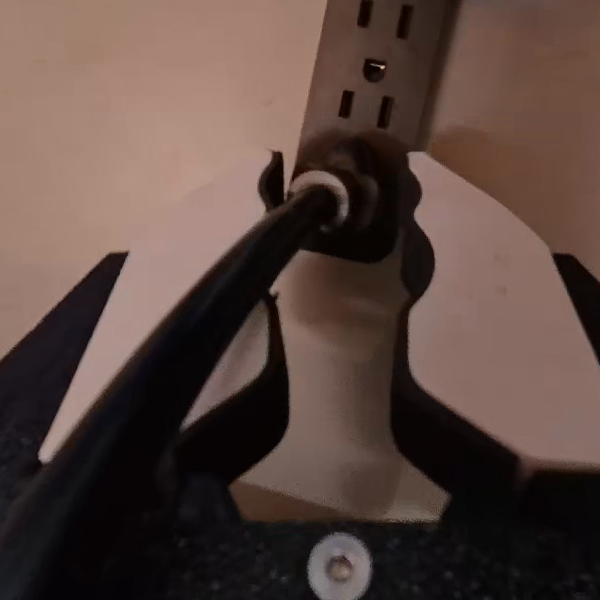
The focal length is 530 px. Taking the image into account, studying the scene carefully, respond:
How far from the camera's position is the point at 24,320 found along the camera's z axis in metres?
0.221

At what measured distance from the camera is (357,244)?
0.557 feet

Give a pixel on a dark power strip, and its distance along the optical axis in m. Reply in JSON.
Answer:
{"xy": [379, 48], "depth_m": 0.157}

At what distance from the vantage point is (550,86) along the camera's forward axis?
6.88 inches

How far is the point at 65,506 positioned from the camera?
58mm

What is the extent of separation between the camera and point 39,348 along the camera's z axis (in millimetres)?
81

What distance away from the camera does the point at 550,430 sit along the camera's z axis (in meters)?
0.066

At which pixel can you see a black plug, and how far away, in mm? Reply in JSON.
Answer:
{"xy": [351, 220], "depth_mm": 116}

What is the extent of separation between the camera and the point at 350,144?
13.9 centimetres

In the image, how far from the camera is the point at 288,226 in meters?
0.090
